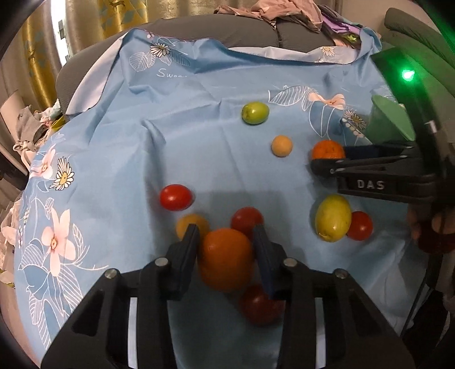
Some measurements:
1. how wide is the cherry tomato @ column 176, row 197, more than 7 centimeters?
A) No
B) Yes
A
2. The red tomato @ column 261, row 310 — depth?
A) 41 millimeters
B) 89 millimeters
B
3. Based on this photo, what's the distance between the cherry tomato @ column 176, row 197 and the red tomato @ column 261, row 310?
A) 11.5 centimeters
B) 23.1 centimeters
A
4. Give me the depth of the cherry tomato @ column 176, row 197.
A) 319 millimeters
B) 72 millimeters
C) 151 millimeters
C
